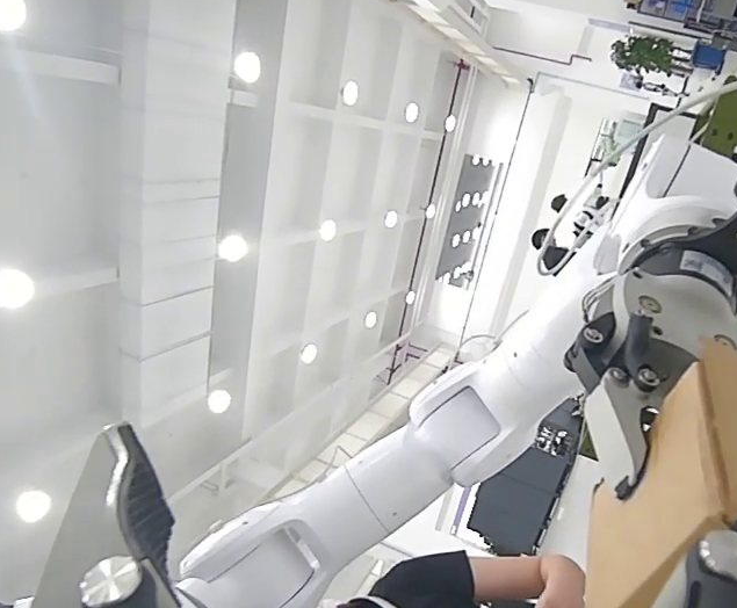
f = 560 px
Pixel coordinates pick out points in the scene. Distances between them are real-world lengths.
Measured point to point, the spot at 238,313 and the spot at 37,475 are 2.04 m apart.
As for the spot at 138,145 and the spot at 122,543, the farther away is the spot at 138,145.
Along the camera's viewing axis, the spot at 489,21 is 6.89 m out.
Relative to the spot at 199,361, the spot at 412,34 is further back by 1.61 m.
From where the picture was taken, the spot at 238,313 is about 5.36 m away.
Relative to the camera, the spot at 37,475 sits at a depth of 4.25 m.
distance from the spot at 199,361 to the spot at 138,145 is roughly 1.77 m
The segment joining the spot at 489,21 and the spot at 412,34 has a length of 1.01 m.
